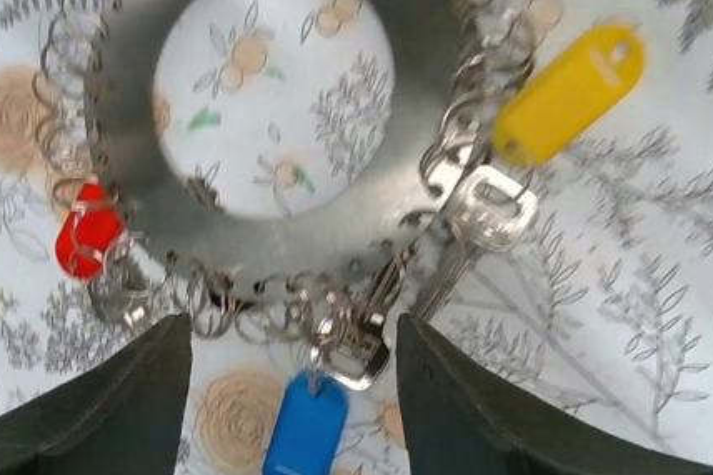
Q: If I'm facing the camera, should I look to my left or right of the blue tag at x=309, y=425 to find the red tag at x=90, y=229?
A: right
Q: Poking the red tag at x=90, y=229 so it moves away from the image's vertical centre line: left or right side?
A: right
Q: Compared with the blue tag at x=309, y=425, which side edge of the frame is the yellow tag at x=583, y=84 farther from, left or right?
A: left
